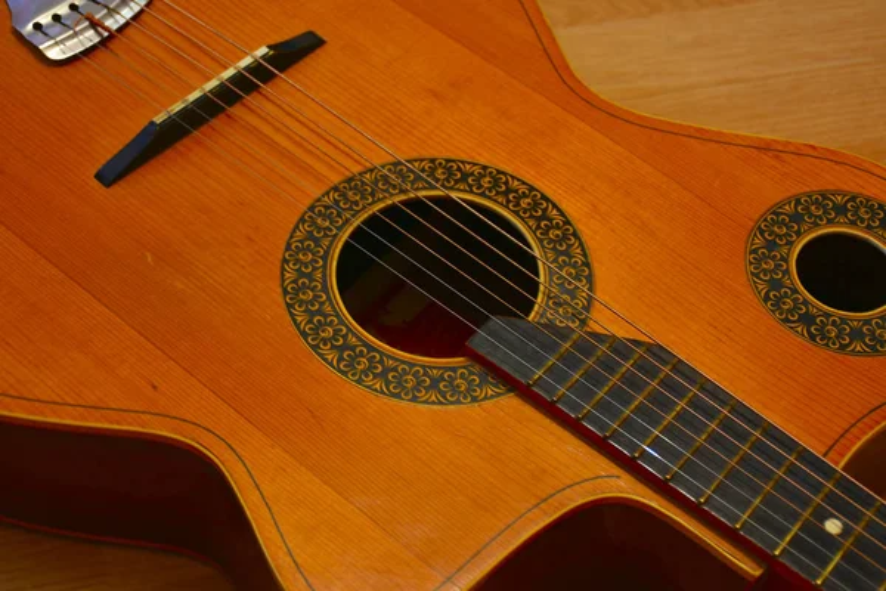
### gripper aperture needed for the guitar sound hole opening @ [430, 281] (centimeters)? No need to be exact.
It measures about 9 cm.

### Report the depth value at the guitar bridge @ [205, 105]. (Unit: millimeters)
Around 837 mm.

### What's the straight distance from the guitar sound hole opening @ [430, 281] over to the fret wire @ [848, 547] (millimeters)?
Around 301 mm.

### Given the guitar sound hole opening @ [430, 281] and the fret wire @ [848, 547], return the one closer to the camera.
Going with the fret wire.

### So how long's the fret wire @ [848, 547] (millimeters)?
around 44 mm

